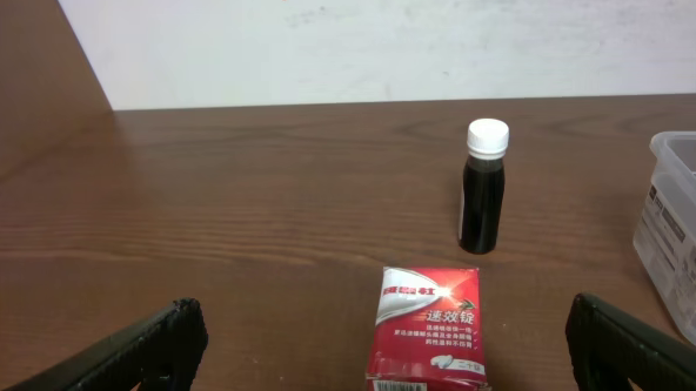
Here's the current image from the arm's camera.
Prompt: Which is nearer to the fingertips of the gripper, the container seen at (691, 242) or the red box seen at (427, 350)?
Response: red box

Prompt: Say how far the tool tip is from the bottle. (in cm) Number only.
Response: 21.4

Prompt: Along the gripper's pointing direction, how far is the fingertip plane from the white cap (cm)? Number only.
Response: 19.1

Prompt: Please report the left/right offset of the white cap from the gripper. (in cm) Number only. Count right as positive.
Response: +8.0

